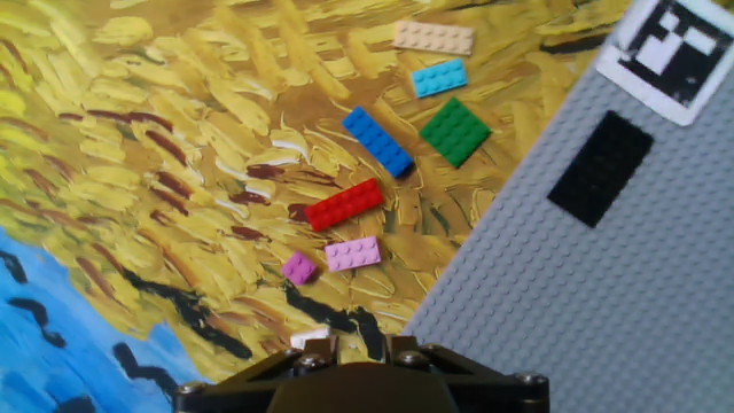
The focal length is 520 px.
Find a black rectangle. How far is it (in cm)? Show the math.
Location: (590, 185)
Endpoints: (570, 213), (632, 125)
Size in pixels = sqrt((632 - 570)^2 + (213 - 125)^2) = 108 px
Real size ≈ 6.6 cm
Depth = focal length * real size / size in pixels = 520 * 6.6 / 108 = 31.8 cm
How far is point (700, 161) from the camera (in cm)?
31.6
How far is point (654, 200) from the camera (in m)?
0.316
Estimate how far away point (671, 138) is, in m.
0.318
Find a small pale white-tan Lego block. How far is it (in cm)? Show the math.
Location: (450, 39)
Endpoints: (394, 33), (472, 41)
Size in pixels = sqrt((472 - 394)^2 + (41 - 33)^2) = 78 px
Real size ≈ 5.0 cm
Depth = focal length * real size / size in pixels = 520 * 5.0 / 78 = 33.3 cm
